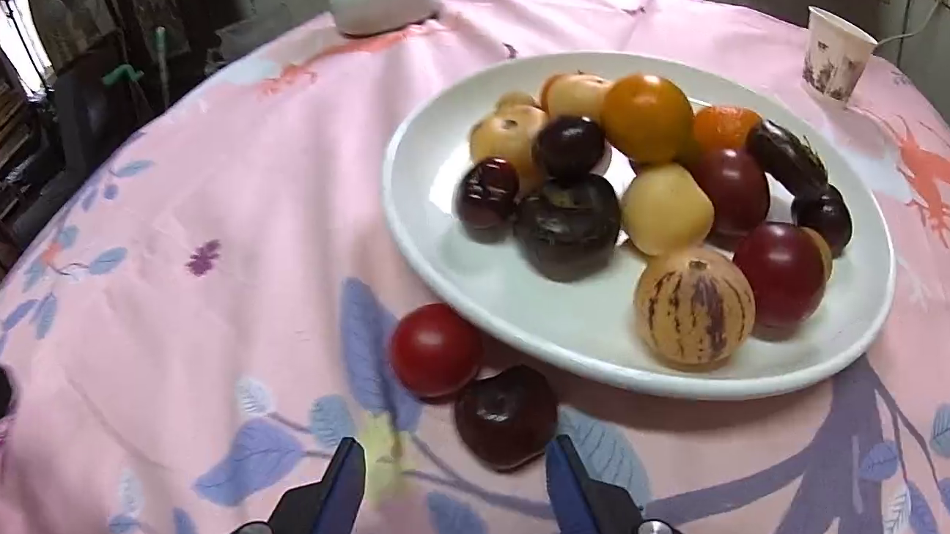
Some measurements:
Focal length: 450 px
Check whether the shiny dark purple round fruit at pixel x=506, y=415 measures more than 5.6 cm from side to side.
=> No.
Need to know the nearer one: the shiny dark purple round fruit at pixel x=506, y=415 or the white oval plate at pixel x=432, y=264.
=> The nearer one is the shiny dark purple round fruit.
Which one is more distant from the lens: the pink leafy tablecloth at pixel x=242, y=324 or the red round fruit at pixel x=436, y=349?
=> Probably the pink leafy tablecloth.
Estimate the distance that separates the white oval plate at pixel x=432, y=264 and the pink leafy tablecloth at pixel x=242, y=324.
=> The distance is about 4 in.
